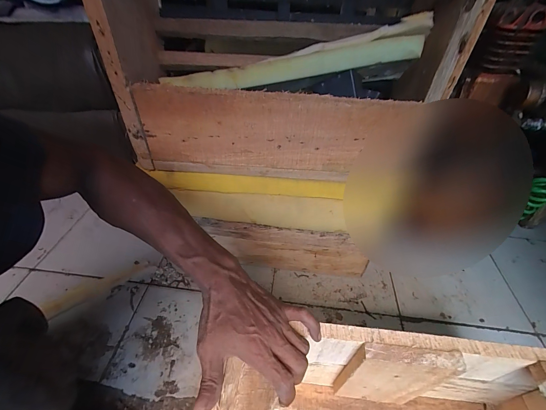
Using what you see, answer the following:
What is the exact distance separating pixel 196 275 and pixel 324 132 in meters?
0.290

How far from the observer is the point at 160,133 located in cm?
44.4

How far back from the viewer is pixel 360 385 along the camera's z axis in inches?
15.63

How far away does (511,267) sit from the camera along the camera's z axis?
71.0 centimetres

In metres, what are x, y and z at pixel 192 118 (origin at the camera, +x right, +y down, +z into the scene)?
(-0.125, -0.135, 0.418)

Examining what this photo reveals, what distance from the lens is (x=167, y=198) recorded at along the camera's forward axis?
34.6 centimetres

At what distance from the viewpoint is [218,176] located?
50.1 centimetres

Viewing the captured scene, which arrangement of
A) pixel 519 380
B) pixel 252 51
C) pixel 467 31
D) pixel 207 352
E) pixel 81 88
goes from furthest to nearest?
pixel 81 88 → pixel 252 51 → pixel 519 380 → pixel 467 31 → pixel 207 352

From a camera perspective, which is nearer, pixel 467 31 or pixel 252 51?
pixel 467 31

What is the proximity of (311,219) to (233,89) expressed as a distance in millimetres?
278

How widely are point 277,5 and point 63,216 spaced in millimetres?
778

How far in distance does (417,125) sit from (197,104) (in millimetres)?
344

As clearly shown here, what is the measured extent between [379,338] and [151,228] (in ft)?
1.030

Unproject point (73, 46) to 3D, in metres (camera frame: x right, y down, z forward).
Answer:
(-0.415, -0.329, 0.559)

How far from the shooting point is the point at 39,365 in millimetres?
472

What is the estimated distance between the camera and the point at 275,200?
523mm

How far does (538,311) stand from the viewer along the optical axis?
62.7 cm

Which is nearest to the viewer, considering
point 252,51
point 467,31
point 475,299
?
point 467,31

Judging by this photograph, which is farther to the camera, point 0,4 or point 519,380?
point 0,4

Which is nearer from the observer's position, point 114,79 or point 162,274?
point 114,79

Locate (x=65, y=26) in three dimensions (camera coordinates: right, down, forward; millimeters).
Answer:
(-420, -362, 545)

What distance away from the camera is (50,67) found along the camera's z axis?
58.2 centimetres

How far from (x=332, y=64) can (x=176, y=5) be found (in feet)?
0.964
